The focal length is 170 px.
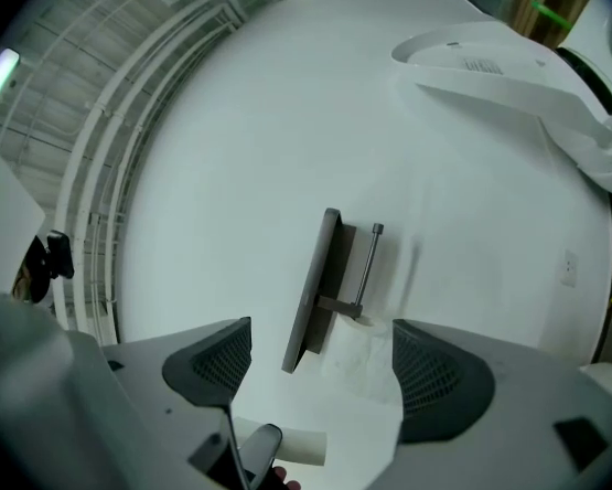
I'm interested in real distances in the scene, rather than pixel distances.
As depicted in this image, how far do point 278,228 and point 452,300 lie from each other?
1.392 feet

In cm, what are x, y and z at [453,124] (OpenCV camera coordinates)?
(36.4, -30.0, 26.4)

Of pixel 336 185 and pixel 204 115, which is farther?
pixel 204 115

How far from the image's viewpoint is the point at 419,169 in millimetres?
298

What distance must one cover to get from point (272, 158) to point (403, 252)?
0.417m

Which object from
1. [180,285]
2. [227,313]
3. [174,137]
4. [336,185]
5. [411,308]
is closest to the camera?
[411,308]

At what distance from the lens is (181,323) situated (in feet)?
1.792

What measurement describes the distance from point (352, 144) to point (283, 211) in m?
0.241

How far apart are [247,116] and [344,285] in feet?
2.163

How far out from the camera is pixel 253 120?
0.494 m

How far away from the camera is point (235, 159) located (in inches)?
19.61

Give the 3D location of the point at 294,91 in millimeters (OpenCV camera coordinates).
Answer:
(-47, -528, 445)

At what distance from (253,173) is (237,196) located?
0.083 meters

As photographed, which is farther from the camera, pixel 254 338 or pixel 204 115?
pixel 204 115

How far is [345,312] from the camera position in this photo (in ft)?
0.828

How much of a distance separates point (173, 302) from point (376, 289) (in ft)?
2.437

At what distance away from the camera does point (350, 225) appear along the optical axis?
1.106 feet

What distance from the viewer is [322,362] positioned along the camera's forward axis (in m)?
0.344

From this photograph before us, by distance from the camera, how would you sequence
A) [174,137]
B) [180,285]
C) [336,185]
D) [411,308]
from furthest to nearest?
[174,137], [180,285], [336,185], [411,308]

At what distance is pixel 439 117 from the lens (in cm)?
27.8

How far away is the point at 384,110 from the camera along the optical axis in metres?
0.333

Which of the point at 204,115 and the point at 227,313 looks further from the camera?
the point at 204,115

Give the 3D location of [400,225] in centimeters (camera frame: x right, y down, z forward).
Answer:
(19.4, -3.9, 30.9)
